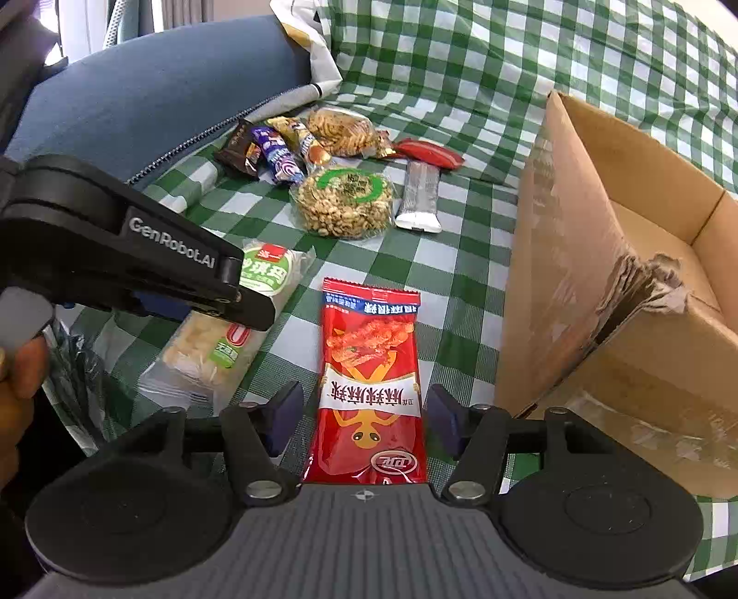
**Question:** What's the distance to the red snack packet near (367, 383) from the camera position? Write 'n/a' for anything that's not in the picture.
**Answer:** 0.163 m

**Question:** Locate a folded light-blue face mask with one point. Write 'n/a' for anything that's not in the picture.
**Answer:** n/a

**Question:** what depth is the surface at (382, 425) at
**Answer:** 0.148 m

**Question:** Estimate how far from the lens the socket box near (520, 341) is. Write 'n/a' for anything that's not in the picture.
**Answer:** n/a

**Question:** What's the distance to the surface at (431, 40) from the camera position?
**Answer:** 0.435 m

